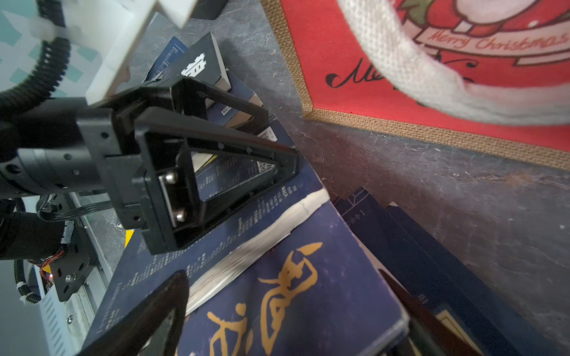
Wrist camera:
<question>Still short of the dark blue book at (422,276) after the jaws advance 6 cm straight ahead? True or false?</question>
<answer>false</answer>
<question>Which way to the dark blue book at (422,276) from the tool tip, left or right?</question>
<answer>right</answer>
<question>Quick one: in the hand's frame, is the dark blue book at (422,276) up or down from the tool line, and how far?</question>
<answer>down by 2.2 cm</answer>
